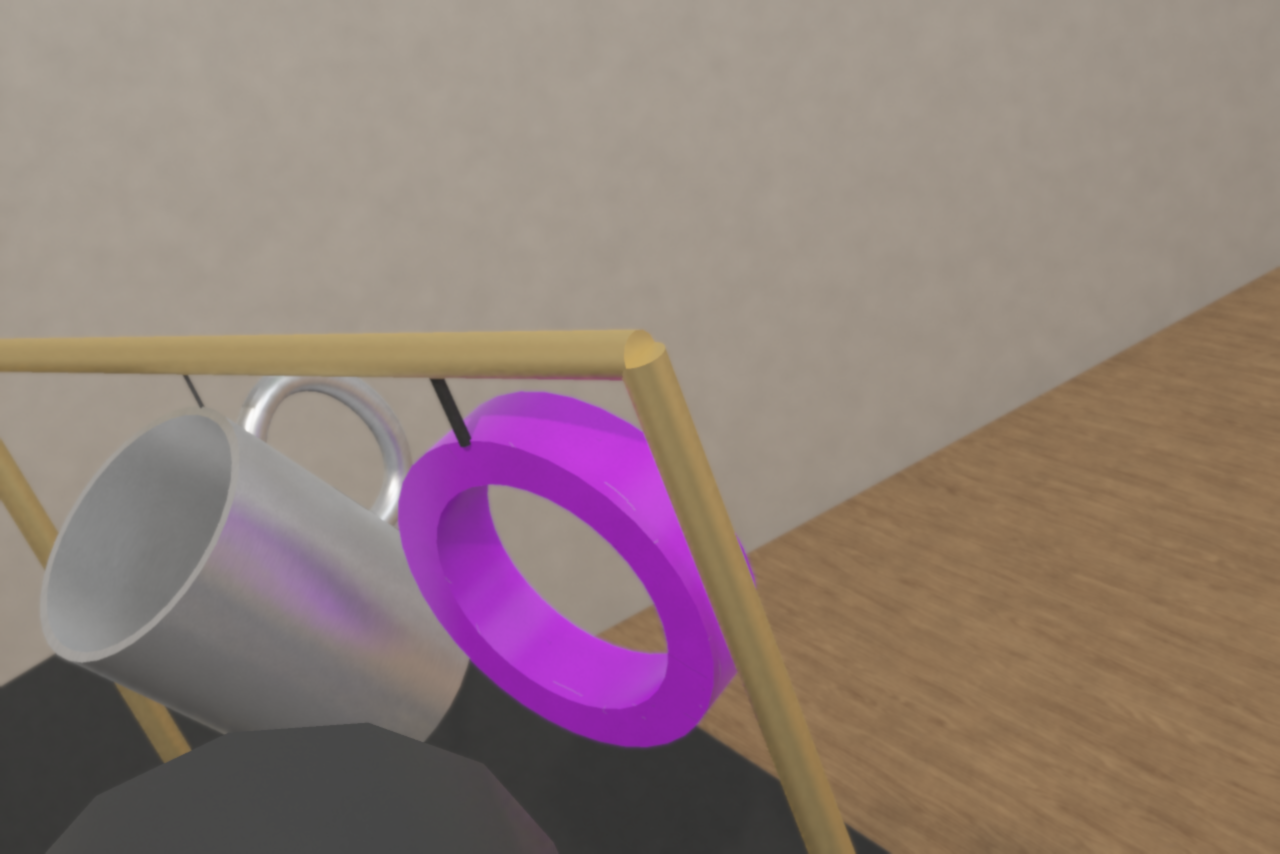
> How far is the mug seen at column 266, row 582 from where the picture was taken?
About 43.6 cm.
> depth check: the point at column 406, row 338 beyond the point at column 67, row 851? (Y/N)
Y.
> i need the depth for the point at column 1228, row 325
About 288.7 cm.
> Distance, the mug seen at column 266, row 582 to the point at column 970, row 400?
About 251.6 cm.
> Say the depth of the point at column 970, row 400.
About 284.6 cm.
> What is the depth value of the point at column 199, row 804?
About 18.2 cm.
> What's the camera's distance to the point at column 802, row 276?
About 263.6 cm.
